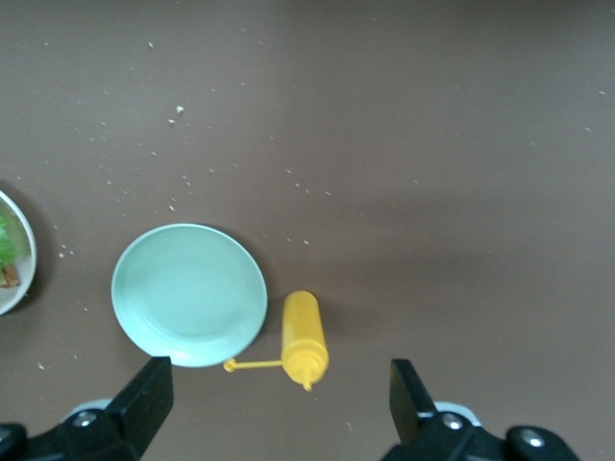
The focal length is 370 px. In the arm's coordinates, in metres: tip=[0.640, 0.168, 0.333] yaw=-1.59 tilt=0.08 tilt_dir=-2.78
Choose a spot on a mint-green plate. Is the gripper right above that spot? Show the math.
Mint-green plate: pixel (188, 290)
Where the gripper would land: (291, 228)
Gap right in the image ≈ -0.139 m
Gap up in the image ≈ -0.081 m
Image right, in the arm's axes = (cos(yaw), sin(yaw)) = (cos(-1.59), sin(-1.59)) = (-0.019, -1.000)
Image up, in the arm's axes = (-sin(yaw), cos(yaw)) = (1.000, -0.019)
Move = gap right × image right + gap up × image up = -0.139 × (-0.019, -1.000) + (-0.081) × (1.000, -0.019) = (-0.078, 0.141) m
Goal = tip + move = (0.640, 0.168) + (-0.078, 0.141) = (0.562, 0.309) m
Length of the move = √((-0.078)² + 0.141²) = 0.161 m
Lined up (within 0.02 m)? 0.161 ≥ 0.02, so no
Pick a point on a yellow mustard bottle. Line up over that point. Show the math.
Yellow mustard bottle: pixel (304, 362)
Where the gripper would land: (291, 228)
Gap right in the image ≈ 0.011 m
Gap up in the image ≈ -0.108 m
Image right, in the arm's axes = (cos(yaw), sin(yaw)) = (cos(-1.59), sin(-1.59)) = (-0.019, -1.000)
Image up, in the arm's axes = (-sin(yaw), cos(yaw)) = (1.000, -0.019)
Move = gap right × image right + gap up × image up = 0.011 × (-0.019, -1.000) + (-0.108) × (1.000, -0.019) = (-0.108, -0.009) m
Goal = tip + move = (0.640, 0.168) + (-0.108, -0.009) = (0.532, 0.159) m
Length of the move = √((-0.108)² + (-0.009)²) = 0.108 m
Lined up before moving (within 0.02 m)? 0.108 ≥ 0.02, so no
